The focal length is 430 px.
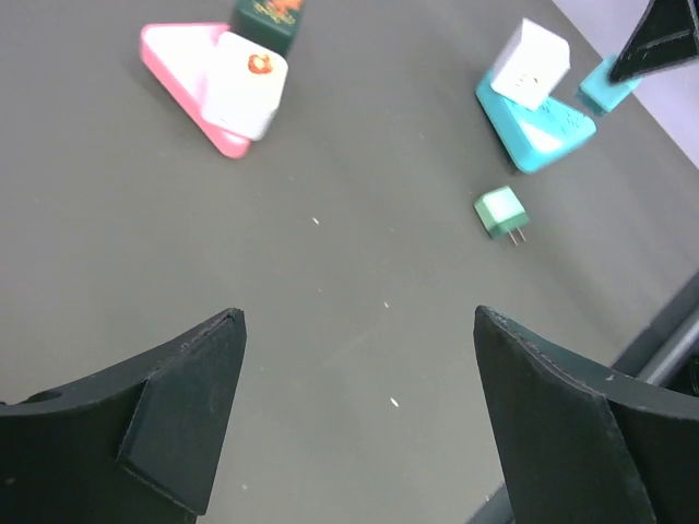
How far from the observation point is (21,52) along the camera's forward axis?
39.8 cm

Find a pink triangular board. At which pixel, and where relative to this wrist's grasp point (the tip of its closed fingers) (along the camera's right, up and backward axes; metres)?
[180, 49], offset (-0.161, 0.215, -0.238)

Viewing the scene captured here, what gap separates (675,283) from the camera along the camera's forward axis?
516mm

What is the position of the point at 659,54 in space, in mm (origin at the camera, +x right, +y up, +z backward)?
(266, 183, -369)

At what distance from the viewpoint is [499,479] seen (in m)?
0.387

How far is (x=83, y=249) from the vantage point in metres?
0.359

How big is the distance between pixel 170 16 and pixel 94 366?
36.6 cm

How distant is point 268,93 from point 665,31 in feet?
1.110

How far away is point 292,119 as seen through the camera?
17.75 inches

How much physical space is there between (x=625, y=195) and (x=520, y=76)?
217 mm

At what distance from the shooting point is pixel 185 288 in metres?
0.370

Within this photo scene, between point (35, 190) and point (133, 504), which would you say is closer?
point (133, 504)

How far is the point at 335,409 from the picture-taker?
37.0cm

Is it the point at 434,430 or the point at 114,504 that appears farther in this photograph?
the point at 434,430

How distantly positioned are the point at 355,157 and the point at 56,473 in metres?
0.422

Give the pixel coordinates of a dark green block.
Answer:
[268, 13]

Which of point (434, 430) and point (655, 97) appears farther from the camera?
point (655, 97)

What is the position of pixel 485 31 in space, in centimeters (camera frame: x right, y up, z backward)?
(17.6, 31.4, -57.2)

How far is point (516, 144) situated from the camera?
18.74 inches
